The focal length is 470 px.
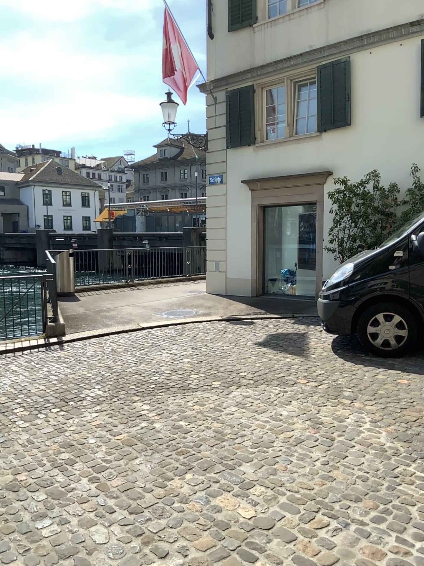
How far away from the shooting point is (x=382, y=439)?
3289 mm

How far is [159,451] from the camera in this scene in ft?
10.6

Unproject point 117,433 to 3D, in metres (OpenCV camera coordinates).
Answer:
(-0.72, 1.14, 3.54)

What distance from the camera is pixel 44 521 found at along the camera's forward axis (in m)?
2.46

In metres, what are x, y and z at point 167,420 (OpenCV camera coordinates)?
(-0.36, 1.11, 3.76)

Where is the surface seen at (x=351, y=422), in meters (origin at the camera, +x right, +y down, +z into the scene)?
(1.06, 1.08, 3.60)

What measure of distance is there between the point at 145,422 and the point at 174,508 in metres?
1.26

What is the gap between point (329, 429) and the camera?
3.49 metres

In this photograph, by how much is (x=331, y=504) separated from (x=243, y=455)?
734 mm

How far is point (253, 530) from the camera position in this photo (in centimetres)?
231

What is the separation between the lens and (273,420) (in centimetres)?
368

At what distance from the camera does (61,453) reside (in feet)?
10.6

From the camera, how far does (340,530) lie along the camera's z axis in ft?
7.47

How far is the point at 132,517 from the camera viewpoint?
246cm
